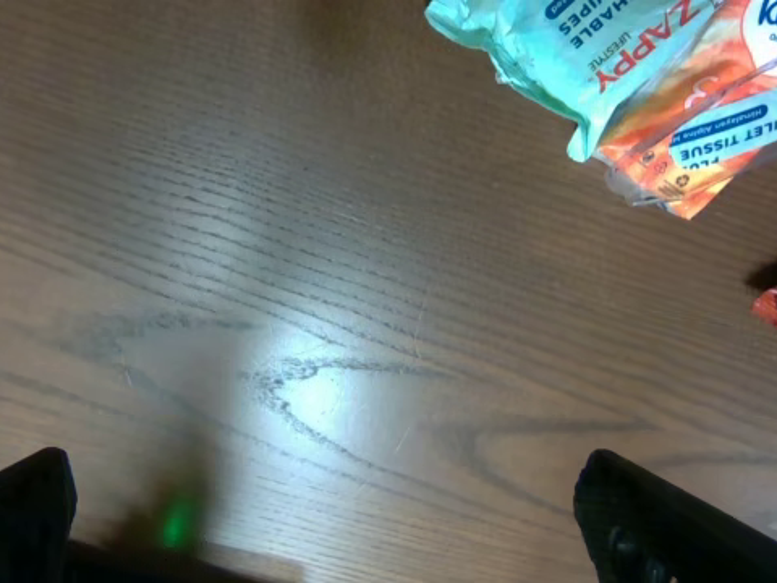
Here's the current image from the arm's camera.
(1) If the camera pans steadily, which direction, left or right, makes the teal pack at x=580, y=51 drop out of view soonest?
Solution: Left.
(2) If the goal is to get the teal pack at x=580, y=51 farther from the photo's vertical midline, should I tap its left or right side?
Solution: Left.
